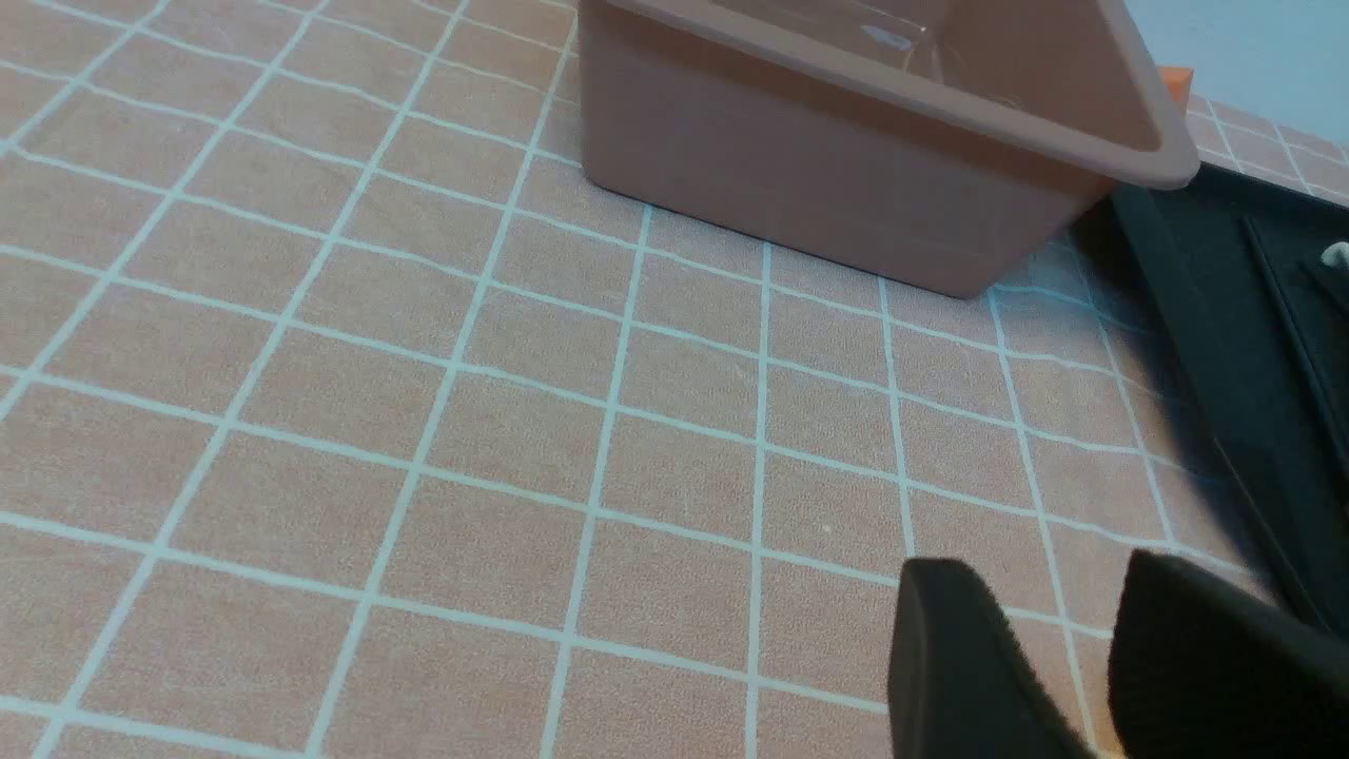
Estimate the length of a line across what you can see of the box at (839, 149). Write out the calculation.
True size ≈ 20.7 cm
Edge pixels: (584, 149), (1195, 149)
Size in the image = 1195 - 584 = 611 px
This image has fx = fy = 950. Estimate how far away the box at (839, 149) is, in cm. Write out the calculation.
Depth = focal length · true size / size in the image = 950 · 20.7 / 611 = 32.2 cm
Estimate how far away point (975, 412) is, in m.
0.34
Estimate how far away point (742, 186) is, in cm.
34.1
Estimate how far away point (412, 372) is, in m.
0.27
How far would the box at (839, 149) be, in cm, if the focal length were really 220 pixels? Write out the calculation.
Depth = focal length · true size / size in the image = 220 · 20.7 / 611 = 7.5 cm
